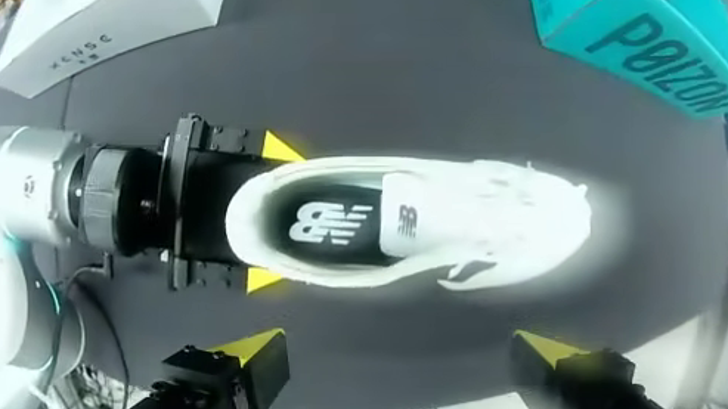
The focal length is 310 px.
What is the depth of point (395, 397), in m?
0.280
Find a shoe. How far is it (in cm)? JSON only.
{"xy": [352, 220], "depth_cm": 22.8}
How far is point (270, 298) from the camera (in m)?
0.256
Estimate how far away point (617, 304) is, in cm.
33.0
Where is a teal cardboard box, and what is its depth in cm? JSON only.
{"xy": [625, 2], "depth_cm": 17.5}
